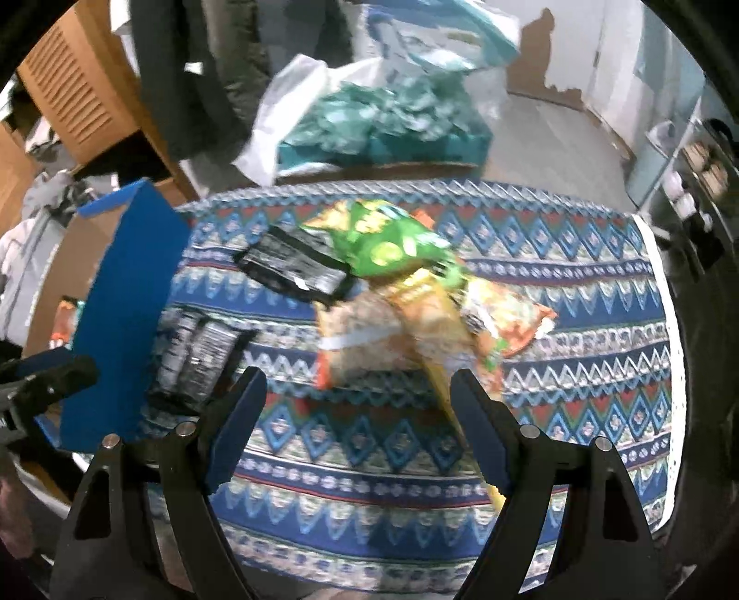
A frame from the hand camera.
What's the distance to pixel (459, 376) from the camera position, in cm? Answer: around 10.1 cm
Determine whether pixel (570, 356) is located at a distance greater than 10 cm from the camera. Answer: yes
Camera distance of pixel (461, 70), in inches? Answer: around 10.0 in
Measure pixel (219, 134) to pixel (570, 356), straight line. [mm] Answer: around 682 mm
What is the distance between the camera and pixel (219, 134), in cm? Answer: around 47.0 cm
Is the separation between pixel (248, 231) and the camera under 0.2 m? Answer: no
